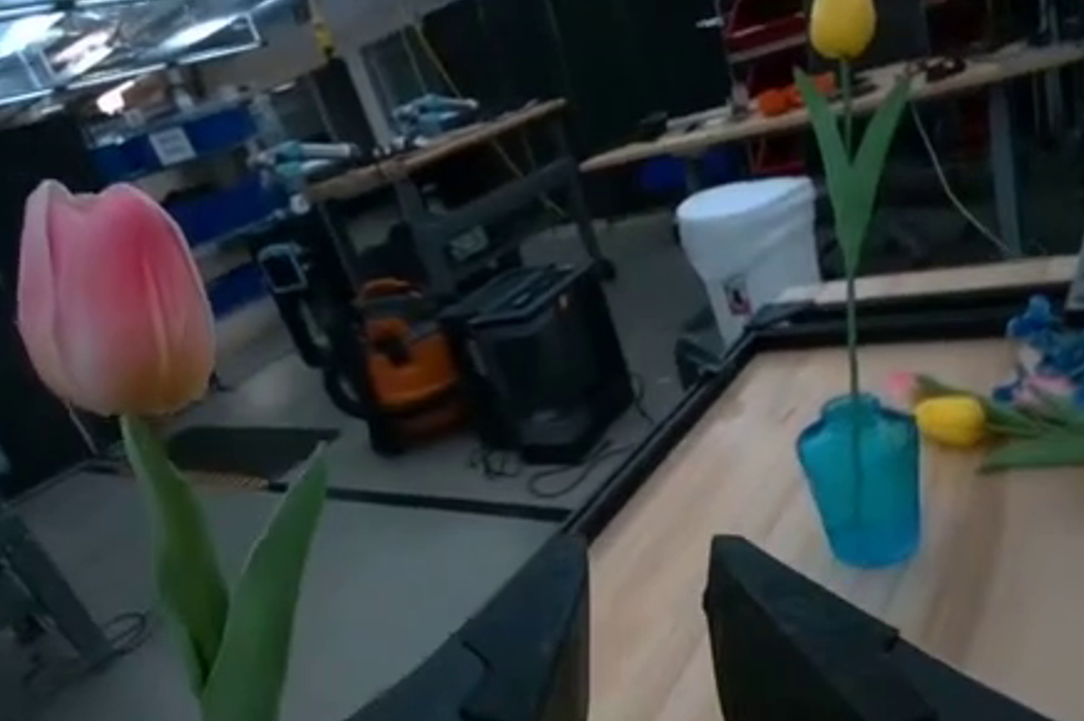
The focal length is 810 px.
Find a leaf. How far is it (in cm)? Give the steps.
Pixel: (185, 555)
Opposite edges: (147, 425), (212, 663)
Size in the image = sqrt((212 - 147)**2 + (663 - 425)**2) = 247 px
Physical size ~ 5.1 cm
Depth = focal length * physical size / size in the image = 810 * 5.1 / 247 = 16.7 cm
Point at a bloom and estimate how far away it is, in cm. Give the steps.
Pixel: (115, 309)
Opposite edges: (115, 185), (115, 413)
Size in the image = 413 - 185 = 228 px
Physical size ~ 4.5 cm
Depth = focal length * physical size / size in the image = 810 * 4.5 / 228 = 16.0 cm
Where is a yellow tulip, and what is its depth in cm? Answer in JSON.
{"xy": [849, 33], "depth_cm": 25.9}
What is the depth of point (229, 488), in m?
3.406
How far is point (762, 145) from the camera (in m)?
3.153
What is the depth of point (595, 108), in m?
4.172
